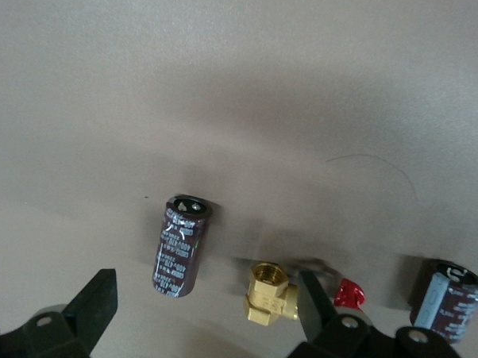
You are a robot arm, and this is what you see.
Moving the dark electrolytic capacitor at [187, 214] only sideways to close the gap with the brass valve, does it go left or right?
Right.
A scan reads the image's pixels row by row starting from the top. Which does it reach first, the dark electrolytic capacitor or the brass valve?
The dark electrolytic capacitor.
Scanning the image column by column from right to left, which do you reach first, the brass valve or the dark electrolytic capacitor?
The brass valve.
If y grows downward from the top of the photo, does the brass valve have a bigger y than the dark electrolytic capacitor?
Yes.
